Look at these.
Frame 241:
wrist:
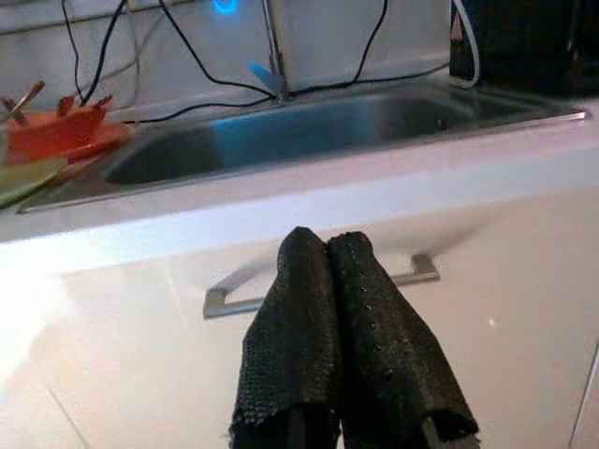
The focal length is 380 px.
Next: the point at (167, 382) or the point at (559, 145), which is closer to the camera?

The point at (559, 145)

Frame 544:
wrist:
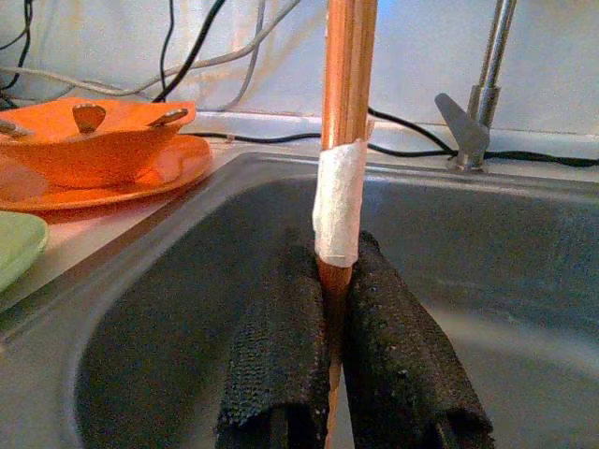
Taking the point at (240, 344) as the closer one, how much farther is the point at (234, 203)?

Approx. 11.1 inches

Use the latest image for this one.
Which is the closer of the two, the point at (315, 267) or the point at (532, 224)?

The point at (315, 267)

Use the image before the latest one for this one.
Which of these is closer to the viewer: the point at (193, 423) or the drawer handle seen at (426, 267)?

The drawer handle seen at (426, 267)

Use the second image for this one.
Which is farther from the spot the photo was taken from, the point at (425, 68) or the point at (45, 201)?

The point at (425, 68)

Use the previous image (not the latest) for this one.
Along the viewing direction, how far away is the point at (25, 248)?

Approx. 11.2 inches

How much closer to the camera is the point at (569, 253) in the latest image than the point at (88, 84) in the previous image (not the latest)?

14.0 inches

